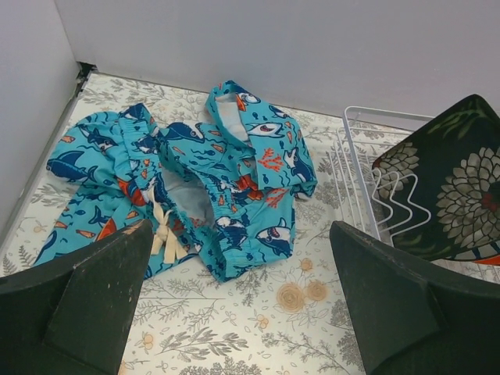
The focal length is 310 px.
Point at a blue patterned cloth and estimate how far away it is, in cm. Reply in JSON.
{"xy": [230, 176], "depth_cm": 46.8}
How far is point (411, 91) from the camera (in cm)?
59.2
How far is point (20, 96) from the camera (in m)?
0.433
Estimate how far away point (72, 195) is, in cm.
44.1
